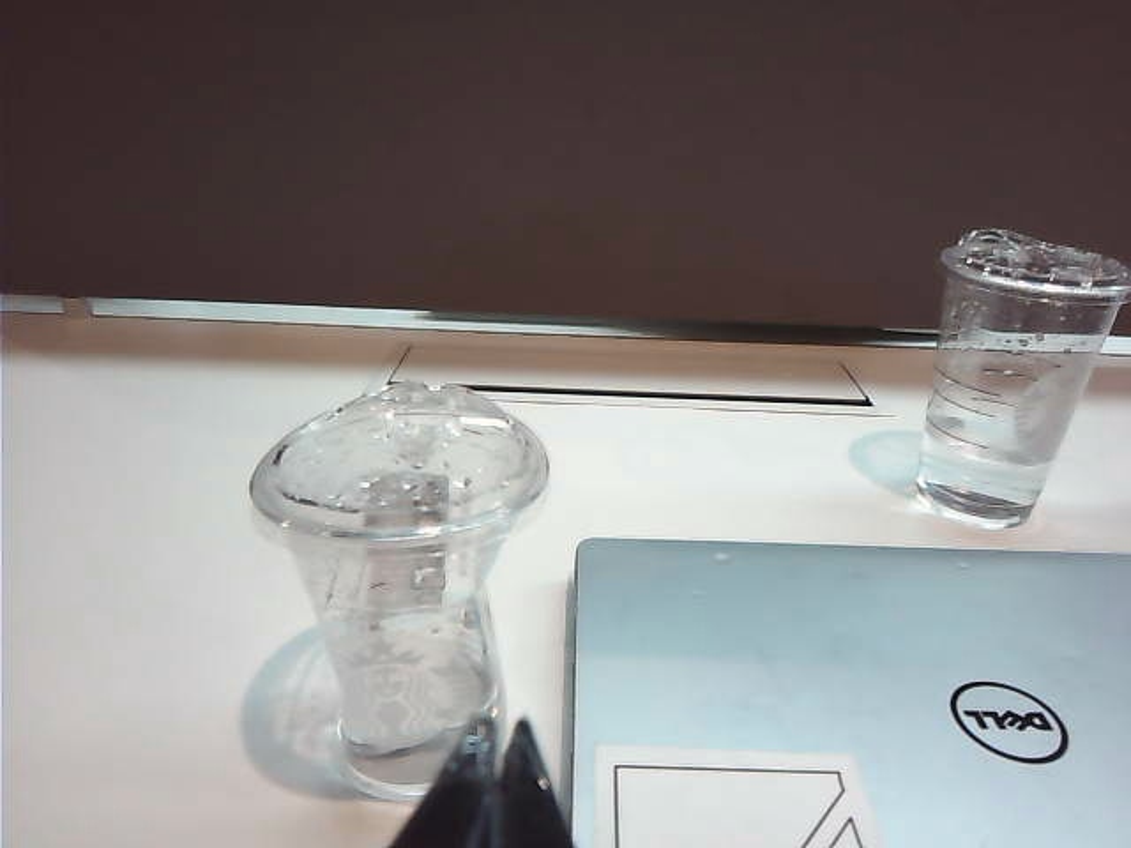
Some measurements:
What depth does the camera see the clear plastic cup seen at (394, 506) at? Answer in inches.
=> Approximately 9.3 inches
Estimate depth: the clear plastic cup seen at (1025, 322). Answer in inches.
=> Approximately 16.0 inches
